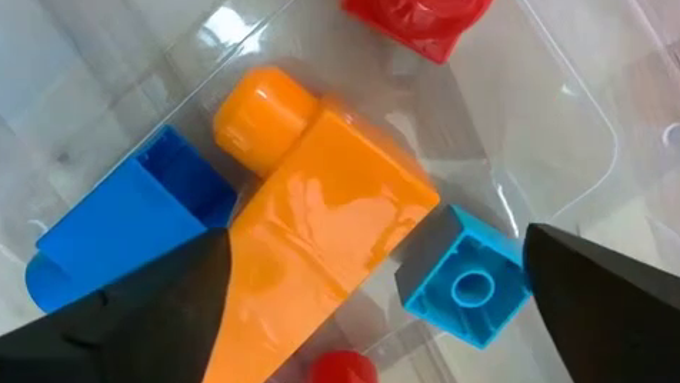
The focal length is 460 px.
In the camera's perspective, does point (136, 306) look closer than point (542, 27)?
Yes

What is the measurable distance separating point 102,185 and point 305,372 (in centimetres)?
10.7

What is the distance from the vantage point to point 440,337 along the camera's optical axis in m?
0.179

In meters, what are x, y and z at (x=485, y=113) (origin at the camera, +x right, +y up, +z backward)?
(0.046, 0.025, -0.147)

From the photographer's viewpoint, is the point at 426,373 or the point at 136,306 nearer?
the point at 136,306

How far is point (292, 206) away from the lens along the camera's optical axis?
0.119 m

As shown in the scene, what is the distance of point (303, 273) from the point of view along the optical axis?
0.125 m

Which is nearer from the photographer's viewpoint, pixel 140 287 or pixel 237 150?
pixel 140 287

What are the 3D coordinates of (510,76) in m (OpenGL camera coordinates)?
(0.053, 0.036, -0.143)

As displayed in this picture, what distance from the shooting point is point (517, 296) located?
0.464 feet

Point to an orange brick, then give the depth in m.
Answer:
(317, 240), 0.122 m

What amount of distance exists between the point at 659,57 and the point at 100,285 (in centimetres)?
17.8

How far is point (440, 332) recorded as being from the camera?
179mm

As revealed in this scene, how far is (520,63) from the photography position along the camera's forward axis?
0.464 ft

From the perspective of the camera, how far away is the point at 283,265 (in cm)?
12.4

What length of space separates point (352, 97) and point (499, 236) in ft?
0.206

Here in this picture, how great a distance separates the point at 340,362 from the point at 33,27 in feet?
0.479

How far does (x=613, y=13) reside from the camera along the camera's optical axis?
137 millimetres
